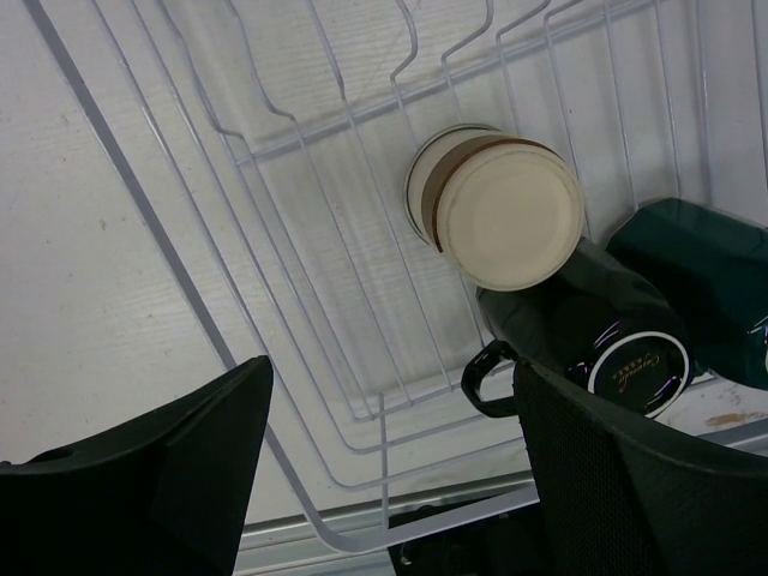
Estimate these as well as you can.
Of the glossy black cup at x=595, y=323 and the dish rack at x=369, y=327, the one closer to the gripper's fingertips is the glossy black cup.
The dark teal cup at x=705, y=257 lies roughly 0.184 meters from the fingertips.
